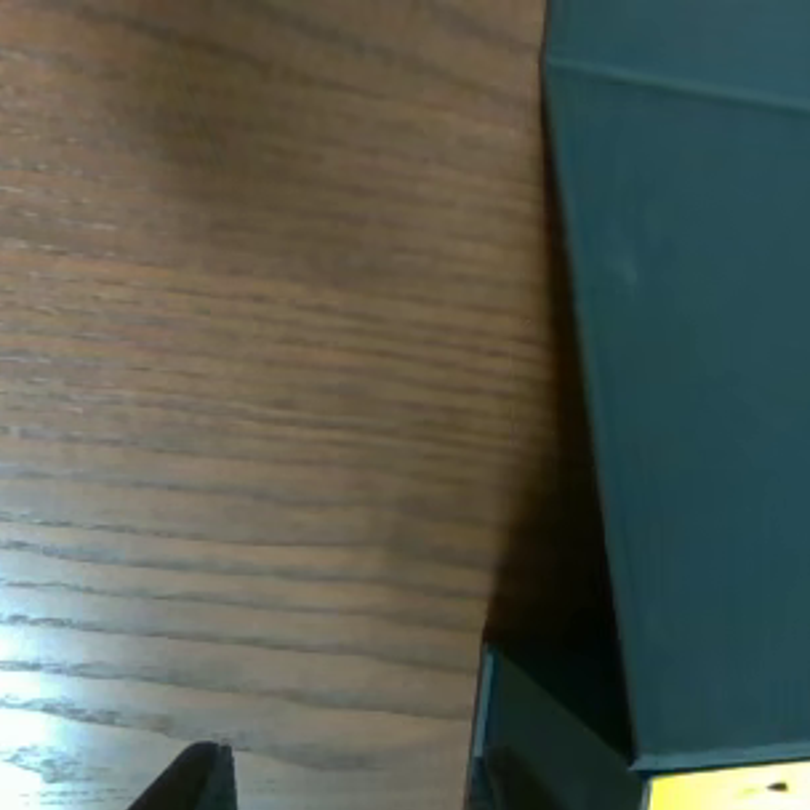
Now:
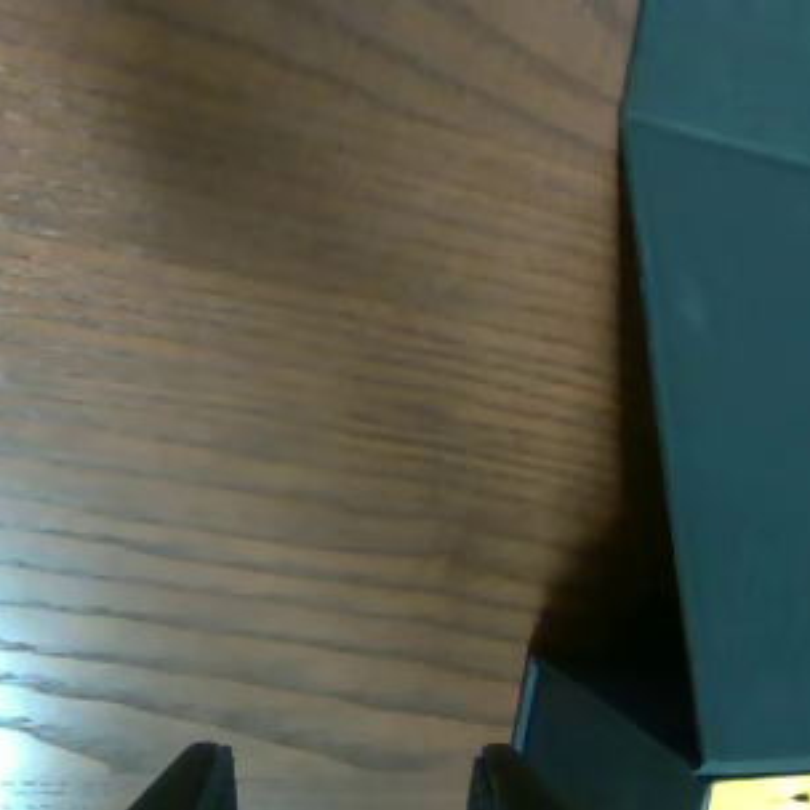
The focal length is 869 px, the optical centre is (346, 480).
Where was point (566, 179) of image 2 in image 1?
[485, 136]
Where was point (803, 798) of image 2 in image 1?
[780, 786]
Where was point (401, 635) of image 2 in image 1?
[341, 629]
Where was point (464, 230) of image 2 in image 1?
[376, 199]
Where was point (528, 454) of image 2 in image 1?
[466, 432]
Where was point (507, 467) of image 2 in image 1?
[444, 448]
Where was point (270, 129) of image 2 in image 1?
[153, 107]
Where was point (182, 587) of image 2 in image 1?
[101, 591]
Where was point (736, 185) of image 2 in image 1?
[676, 129]
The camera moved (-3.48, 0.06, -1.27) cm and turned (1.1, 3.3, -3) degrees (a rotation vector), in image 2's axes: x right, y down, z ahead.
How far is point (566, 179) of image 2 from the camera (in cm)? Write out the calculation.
In image 1: (485, 136)
Lens distortion: small
With the camera's turn undone = (485, 136) rotated by (-1.1, -3.3, 3) degrees = (450, 164)
Parallax in x = 450 - 566 = -116 px
Pixels from centre = 450 - 346 = 104 px
Depth = (focal length × move right - pixels from centre × move ahead) / parallax = (869 × (-3.48) - 104 × (-1.27)) / (-116) = (-3024.12 - (-132.08)) / (-116) = -2892.04 / (-116) = 24.9 cm
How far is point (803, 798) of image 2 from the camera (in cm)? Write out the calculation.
In image 1: (780, 786)
Lens distortion: small
With the camera's turn undone = (780, 786) rotated by (-1.1, -3.3, 3) degrees = (705, 817)
Parallax in x = 705 - 803 = -98 px
Pixels from centre = 705 - 346 = 359 px
Depth = (focal length × move right - pixels from centre × move ahead) / parallax = (869 × (-3.48) - 359 × (-1.27)) / (-98) = (-3024.12 - (-455.93)) / (-98) = -2568.19 / (-98) = 26.2 cm
